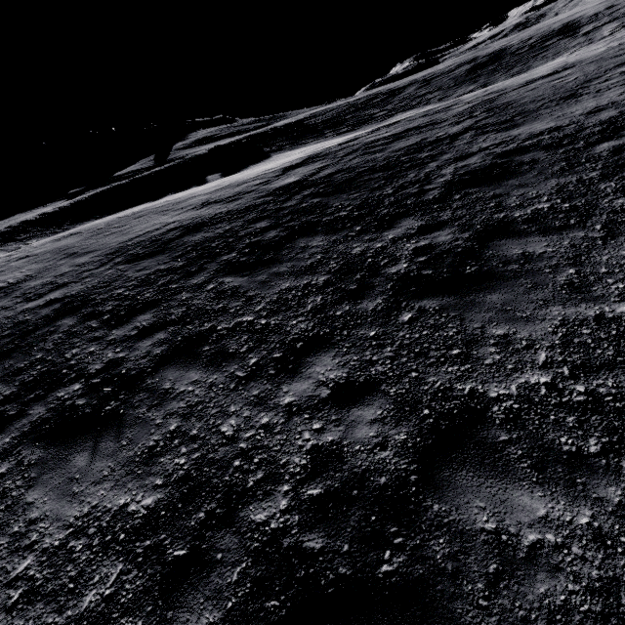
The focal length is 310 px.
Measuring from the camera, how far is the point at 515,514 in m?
2.53

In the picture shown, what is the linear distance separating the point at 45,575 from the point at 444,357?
4.69m

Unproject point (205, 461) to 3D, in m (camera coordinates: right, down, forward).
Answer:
(-1.20, 1.68, 3.52)

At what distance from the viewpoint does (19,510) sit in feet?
11.8

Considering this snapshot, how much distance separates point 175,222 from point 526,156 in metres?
10.9

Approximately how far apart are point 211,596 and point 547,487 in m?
2.92

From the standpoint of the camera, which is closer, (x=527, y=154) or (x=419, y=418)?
(x=419, y=418)

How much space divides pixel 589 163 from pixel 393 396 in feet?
23.3

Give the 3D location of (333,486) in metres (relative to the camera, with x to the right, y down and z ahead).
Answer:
(0.20, 1.67, 3.00)

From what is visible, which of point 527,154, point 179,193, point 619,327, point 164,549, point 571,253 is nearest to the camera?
point 164,549

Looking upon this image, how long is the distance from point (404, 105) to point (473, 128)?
22.9 m

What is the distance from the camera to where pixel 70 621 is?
8.70 feet

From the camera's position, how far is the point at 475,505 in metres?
2.63

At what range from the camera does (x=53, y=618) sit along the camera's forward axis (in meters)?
2.70

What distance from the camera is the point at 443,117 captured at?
45.1 ft

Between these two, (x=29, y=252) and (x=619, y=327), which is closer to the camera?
(x=619, y=327)

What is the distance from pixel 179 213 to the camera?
1243 cm

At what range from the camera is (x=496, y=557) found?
7.74 feet

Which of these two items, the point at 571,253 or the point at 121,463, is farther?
the point at 571,253

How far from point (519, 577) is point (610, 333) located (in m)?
2.85

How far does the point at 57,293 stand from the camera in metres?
8.38

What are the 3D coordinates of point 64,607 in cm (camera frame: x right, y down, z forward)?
(-217, 259, 274)

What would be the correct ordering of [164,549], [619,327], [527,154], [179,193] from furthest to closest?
[179,193] → [527,154] → [619,327] → [164,549]
